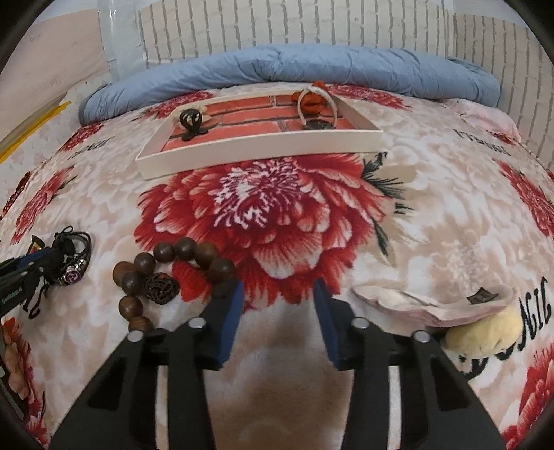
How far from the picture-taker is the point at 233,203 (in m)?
0.198

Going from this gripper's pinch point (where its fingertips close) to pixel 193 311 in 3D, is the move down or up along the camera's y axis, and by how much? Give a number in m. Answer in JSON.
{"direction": "down", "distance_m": 0.021}

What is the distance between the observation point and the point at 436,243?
0.157 meters

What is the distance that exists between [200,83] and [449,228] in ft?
2.657

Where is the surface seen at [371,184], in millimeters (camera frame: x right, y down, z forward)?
(103, -48, 218)

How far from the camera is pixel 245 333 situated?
0.396ft

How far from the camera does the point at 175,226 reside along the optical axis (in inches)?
7.24

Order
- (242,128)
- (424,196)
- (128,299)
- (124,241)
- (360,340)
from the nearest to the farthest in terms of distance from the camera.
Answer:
(360,340) → (128,299) → (124,241) → (424,196) → (242,128)

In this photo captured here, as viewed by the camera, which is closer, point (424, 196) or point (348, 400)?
point (348, 400)

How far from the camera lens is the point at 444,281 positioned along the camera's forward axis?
0.131 metres

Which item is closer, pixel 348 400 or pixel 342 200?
pixel 348 400

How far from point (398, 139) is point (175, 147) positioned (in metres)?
0.359

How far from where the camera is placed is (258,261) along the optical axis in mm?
157

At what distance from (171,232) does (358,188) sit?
0.192 meters

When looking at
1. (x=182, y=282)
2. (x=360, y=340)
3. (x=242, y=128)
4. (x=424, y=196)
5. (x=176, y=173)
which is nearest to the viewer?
(x=360, y=340)

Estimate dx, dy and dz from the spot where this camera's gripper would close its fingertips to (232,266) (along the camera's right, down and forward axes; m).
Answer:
(-0.032, -0.009, 0.013)

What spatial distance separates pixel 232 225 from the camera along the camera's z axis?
18.2cm

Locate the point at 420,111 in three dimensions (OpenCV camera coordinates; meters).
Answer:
(0.392, -0.319, 0.426)

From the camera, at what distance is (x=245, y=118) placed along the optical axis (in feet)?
1.167

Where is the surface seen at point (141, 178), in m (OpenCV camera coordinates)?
(-0.189, -0.067, 0.246)

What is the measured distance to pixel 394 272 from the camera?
0.144 m

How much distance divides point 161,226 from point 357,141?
0.252 metres

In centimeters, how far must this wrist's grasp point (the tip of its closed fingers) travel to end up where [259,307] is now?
2.1

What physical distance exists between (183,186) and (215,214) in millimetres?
67

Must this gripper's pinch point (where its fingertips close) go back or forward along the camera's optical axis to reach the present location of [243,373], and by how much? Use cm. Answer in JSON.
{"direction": "back", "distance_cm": 2.7}

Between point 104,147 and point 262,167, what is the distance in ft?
1.505

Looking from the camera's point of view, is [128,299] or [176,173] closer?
[128,299]
